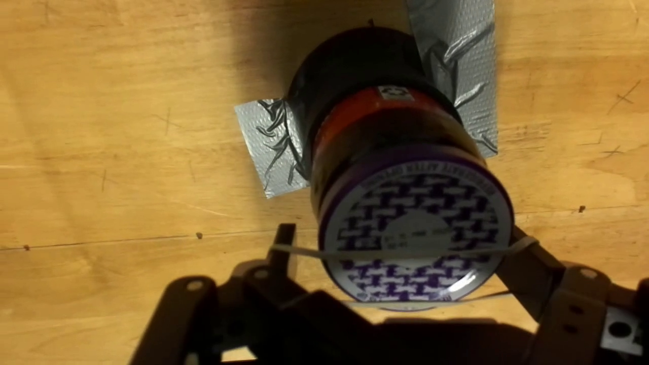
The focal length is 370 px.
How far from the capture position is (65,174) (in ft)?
0.840

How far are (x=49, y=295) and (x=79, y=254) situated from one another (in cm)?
5.7

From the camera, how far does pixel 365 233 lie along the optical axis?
12.7 cm

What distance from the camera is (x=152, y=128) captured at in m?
0.241

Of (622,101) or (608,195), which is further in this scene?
(608,195)

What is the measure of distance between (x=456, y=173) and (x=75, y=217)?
0.901 ft

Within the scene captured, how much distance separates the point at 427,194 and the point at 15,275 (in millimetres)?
339

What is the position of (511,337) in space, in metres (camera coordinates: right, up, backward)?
(0.045, -0.038, -0.091)

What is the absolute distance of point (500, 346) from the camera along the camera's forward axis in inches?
3.46

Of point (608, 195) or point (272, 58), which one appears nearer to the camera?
point (272, 58)

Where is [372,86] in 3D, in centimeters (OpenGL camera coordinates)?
(2.1, 4.4, -16.7)

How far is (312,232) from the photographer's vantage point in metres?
0.285

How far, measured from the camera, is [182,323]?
0.092 m

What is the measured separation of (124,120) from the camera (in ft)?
0.782

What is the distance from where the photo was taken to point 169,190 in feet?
0.866

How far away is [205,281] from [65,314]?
295 millimetres

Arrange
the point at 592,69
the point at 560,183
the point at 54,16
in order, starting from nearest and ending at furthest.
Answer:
1. the point at 54,16
2. the point at 592,69
3. the point at 560,183

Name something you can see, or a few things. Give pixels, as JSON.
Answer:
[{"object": "pale rubber band", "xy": [381, 255]}]
